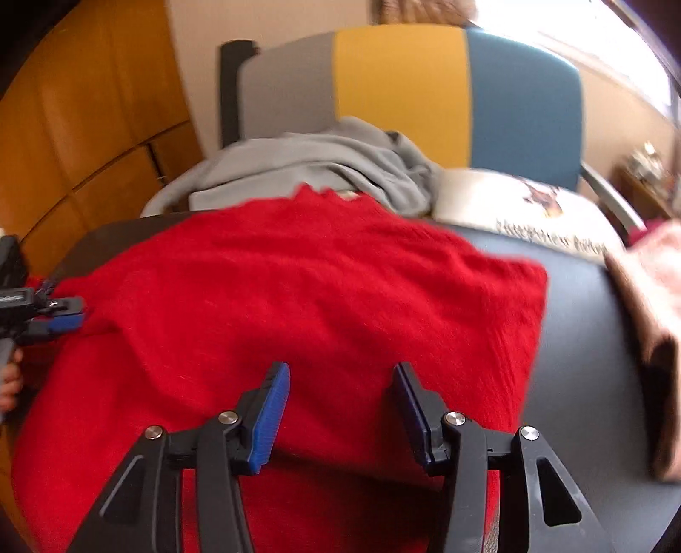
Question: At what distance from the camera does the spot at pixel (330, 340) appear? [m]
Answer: 0.146

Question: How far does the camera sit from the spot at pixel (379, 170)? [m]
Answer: 0.543

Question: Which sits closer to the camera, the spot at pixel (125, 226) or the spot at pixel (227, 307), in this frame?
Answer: spot at pixel (227, 307)

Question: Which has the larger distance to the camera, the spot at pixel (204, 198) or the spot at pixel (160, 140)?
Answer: spot at pixel (160, 140)

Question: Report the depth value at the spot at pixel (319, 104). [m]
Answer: 0.635

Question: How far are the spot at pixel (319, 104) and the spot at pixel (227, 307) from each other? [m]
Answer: 0.755

